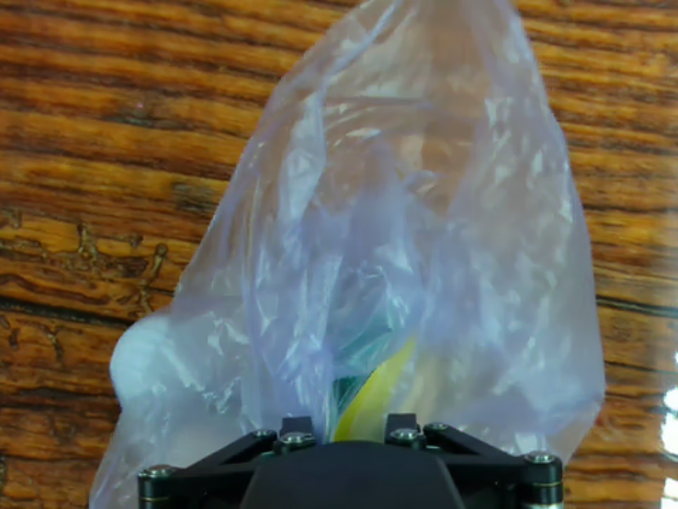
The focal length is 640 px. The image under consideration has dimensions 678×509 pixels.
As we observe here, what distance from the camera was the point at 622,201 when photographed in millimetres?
449

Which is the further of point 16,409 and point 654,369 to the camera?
point 654,369

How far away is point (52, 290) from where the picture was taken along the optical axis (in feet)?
1.365

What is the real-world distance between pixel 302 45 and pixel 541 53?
0.165 meters

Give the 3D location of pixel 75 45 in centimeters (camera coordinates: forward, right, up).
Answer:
(41.7, -16.9, 13.3)

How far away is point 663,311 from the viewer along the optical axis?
0.451 meters

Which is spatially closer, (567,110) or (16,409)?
(16,409)

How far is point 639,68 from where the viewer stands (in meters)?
0.450

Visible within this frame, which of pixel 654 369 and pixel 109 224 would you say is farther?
pixel 654 369

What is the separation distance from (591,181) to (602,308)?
0.090 m

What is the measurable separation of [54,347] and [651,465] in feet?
1.372

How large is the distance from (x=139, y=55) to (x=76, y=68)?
4.0cm

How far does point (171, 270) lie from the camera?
0.422 metres

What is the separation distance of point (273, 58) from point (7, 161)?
7.16 inches

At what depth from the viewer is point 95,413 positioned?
417mm

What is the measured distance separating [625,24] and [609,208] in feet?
0.427

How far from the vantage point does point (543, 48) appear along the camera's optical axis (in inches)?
17.46

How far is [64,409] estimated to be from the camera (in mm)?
417

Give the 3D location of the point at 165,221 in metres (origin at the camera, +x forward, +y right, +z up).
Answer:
(0.421, -0.113, 0.022)

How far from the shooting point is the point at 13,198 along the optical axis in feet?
1.357

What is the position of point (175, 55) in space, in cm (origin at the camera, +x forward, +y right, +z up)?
(42.2, -10.6, 12.9)
